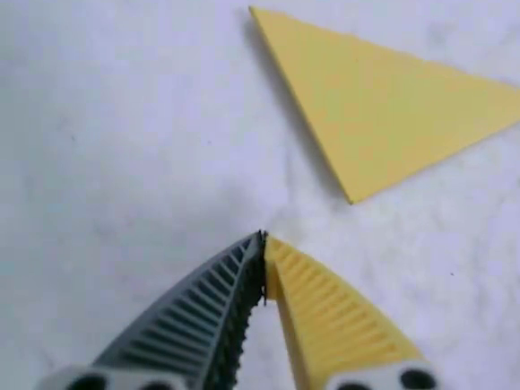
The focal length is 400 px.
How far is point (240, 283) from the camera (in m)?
0.104
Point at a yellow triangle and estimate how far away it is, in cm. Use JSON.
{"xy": [387, 112], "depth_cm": 12.7}
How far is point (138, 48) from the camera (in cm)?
13.4
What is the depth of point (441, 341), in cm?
14.0
